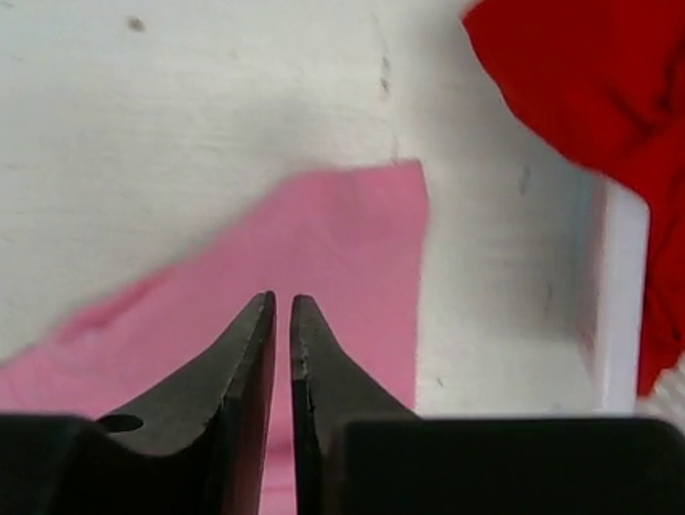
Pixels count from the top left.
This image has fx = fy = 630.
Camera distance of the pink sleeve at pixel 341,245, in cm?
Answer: Depth: 29 centimetres.
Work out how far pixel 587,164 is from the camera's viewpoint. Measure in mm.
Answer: Looks like 193 millimetres.
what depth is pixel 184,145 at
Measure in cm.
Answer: The depth is 28 centimetres.
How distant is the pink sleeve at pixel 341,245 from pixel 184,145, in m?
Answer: I'd say 0.09 metres.
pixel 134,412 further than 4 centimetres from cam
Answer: yes
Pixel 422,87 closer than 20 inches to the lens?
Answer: yes
